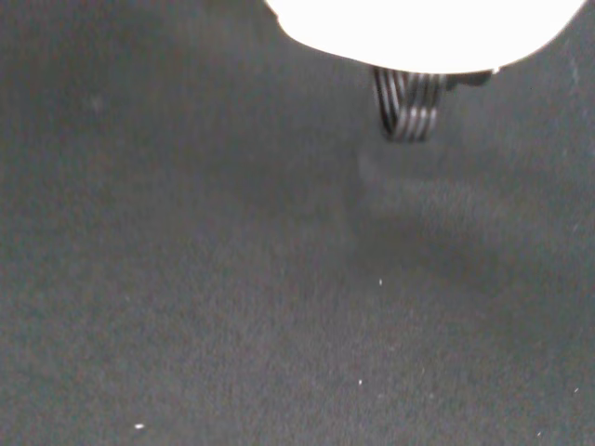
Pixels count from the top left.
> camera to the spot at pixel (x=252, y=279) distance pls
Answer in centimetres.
23.0 cm
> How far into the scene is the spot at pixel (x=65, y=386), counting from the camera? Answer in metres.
0.233 m
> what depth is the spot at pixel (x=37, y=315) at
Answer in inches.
9.1 in
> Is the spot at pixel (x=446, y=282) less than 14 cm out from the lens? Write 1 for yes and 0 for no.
0
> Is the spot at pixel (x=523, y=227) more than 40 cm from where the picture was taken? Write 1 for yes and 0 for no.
0
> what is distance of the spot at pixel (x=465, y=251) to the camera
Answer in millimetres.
227 mm
